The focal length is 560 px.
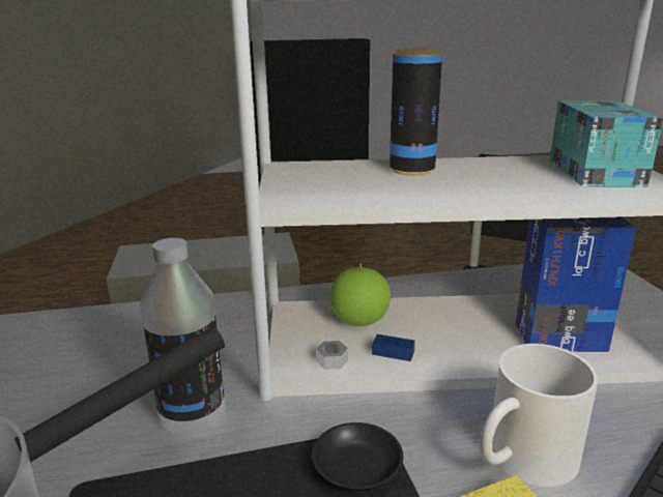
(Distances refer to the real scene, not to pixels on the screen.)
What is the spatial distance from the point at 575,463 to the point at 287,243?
2.16 metres

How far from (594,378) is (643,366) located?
19.9cm

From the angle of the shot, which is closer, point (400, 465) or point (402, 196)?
point (400, 465)

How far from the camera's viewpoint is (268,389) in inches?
23.56

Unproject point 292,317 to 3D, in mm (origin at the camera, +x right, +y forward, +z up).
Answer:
(-51, 737, -91)

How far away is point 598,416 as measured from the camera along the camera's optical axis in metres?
0.57

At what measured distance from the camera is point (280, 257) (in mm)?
2458

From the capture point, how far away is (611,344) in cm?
67.0

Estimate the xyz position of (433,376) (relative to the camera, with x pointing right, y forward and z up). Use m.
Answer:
(0.112, 0.616, -0.140)

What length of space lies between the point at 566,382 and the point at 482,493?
0.465 ft

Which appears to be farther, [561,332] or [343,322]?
[343,322]

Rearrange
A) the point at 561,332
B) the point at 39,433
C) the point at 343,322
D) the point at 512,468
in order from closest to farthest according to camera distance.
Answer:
the point at 39,433
the point at 512,468
the point at 561,332
the point at 343,322

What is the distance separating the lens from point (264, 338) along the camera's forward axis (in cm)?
57.3

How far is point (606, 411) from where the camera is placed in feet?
1.90

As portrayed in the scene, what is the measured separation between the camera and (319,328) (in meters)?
0.71

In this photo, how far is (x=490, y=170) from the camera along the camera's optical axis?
65.3 centimetres

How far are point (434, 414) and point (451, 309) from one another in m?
0.20
